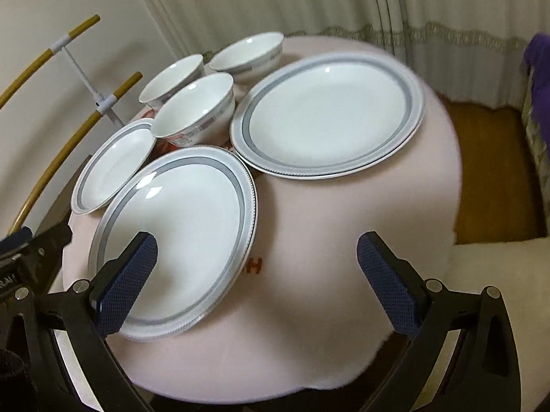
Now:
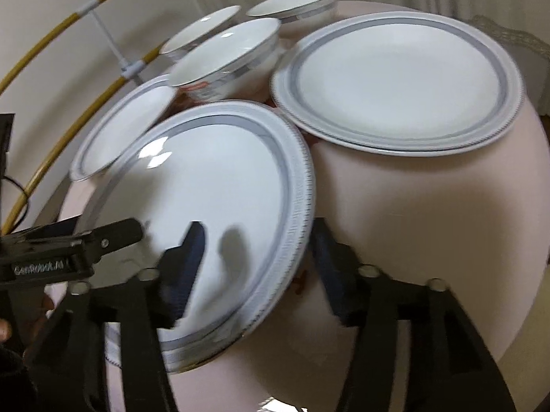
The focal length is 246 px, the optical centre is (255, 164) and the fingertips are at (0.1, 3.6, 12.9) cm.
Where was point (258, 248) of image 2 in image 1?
[224, 251]
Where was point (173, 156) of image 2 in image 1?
[162, 189]
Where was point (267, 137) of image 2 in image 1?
[228, 171]
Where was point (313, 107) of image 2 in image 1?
[260, 148]
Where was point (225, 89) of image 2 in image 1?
[195, 138]
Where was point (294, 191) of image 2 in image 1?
[245, 209]
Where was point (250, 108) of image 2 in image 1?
[214, 151]
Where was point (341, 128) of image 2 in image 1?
[277, 164]
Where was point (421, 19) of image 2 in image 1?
[347, 58]
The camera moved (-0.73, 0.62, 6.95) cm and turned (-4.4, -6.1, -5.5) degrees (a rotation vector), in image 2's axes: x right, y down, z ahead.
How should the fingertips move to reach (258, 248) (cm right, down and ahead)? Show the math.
Match in image 1: (224, 251)
Lens distortion: too large to triangulate
Estimated depth ≈ 11.6 cm
Right of the camera ≈ 0.2 cm
Down from the camera ≈ 4.1 cm
From the fingertips = (right, down, depth) - fingertips = (0.2, 4.1, 11.6) - (0.1, 3.6, 12.9) = (0.1, 0.5, -1.3) cm
Would closing now pinch that exact spot? yes
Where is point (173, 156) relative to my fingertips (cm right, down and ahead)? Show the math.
Match in image 1: (162, 189)
Lens distortion: too large to triangulate
Estimated depth ≈ 18.8 cm
Right of the camera ≈ -6.6 cm
Down from the camera ≈ -0.7 cm
From the fingertips = (right, down, depth) - fingertips = (-6.6, -0.7, 18.8) - (0.1, 3.6, 12.9) = (-6.7, -4.3, 5.9) cm
Would closing now pinch that exact spot? no
